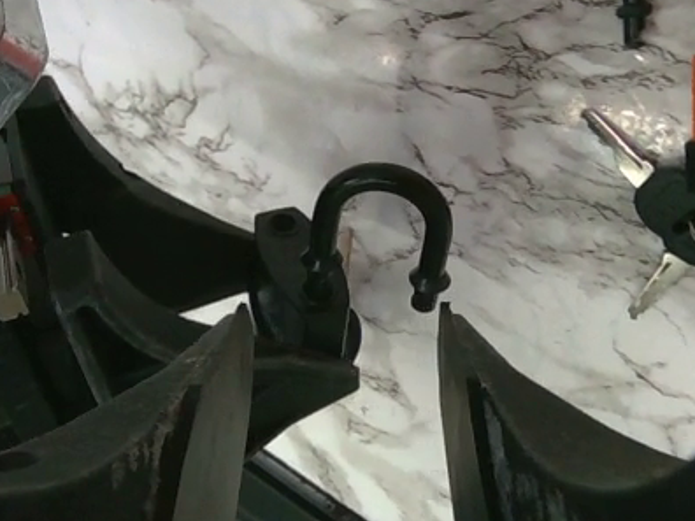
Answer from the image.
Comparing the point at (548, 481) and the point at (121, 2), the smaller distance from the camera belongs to the point at (548, 481).
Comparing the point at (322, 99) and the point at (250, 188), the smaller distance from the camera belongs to the point at (322, 99).
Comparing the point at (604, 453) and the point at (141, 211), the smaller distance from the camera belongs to the point at (604, 453).
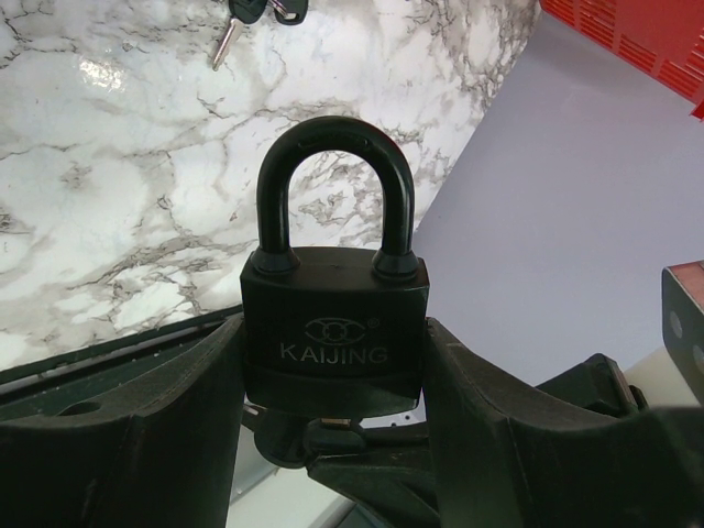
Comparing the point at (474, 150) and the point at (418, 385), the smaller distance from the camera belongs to the point at (418, 385).
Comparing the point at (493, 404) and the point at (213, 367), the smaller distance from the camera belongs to the point at (493, 404).
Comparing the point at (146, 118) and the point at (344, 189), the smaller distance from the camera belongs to the point at (146, 118).
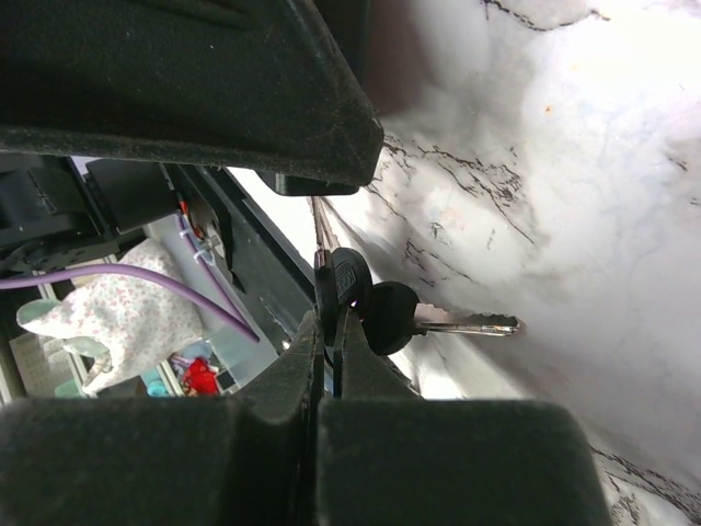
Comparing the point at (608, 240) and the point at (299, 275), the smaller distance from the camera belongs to the point at (608, 240).
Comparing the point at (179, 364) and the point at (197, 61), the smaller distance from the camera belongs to the point at (197, 61).
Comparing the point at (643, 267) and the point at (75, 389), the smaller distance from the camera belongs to the point at (643, 267).
